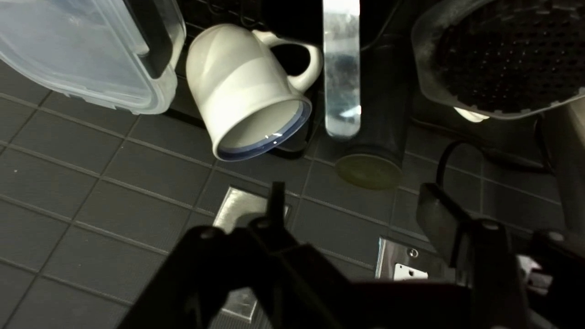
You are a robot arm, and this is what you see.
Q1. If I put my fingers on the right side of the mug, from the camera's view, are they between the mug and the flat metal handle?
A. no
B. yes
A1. B

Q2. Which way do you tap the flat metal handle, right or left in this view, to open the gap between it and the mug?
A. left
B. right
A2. B

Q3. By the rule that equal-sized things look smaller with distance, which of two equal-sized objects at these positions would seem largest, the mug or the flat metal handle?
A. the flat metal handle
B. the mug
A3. A

